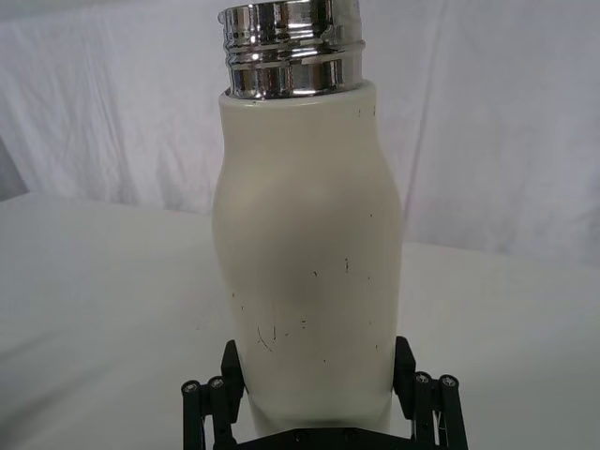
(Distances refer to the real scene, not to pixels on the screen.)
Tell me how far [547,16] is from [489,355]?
328 millimetres

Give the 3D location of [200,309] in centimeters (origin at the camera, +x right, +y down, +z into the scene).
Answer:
(-10.2, 7.8, 36.3)

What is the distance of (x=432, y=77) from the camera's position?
41.2cm

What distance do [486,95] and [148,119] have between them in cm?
49.9

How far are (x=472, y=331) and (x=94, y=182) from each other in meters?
0.712

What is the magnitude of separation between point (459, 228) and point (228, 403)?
40.7 centimetres

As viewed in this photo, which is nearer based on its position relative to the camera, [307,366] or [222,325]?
[307,366]

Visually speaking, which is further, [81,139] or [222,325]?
[81,139]

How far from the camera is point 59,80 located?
2.116 feet

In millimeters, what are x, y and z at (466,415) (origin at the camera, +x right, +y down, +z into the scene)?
(106, 121, 239)

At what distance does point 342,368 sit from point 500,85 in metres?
0.384

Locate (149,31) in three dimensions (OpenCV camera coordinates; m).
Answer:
(-0.227, -0.294, 0.539)

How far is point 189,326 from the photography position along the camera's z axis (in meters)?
0.341

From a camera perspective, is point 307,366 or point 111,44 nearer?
point 307,366

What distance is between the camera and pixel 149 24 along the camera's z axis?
0.535 meters

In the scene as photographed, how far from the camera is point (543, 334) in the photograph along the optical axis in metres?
0.301

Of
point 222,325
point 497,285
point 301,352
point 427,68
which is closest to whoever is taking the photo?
point 301,352

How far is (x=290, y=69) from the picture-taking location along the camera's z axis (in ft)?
0.330

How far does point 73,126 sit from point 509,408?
0.778 metres

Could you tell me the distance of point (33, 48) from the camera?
0.639 m

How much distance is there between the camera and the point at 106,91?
615mm

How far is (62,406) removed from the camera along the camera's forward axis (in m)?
0.267

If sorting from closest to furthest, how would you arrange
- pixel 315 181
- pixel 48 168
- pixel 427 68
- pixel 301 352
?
pixel 315 181
pixel 301 352
pixel 427 68
pixel 48 168
